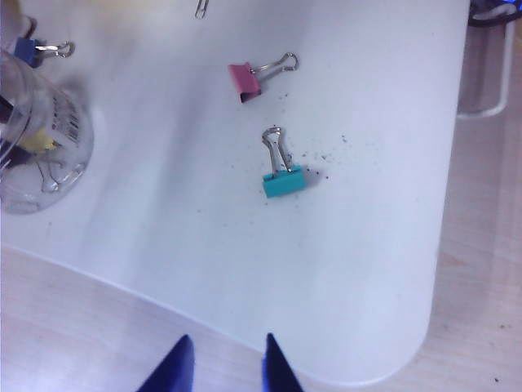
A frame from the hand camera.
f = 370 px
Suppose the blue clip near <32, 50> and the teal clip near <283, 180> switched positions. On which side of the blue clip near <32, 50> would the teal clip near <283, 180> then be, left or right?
left
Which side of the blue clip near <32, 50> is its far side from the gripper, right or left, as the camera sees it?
left
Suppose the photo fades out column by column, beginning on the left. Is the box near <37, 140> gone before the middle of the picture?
yes
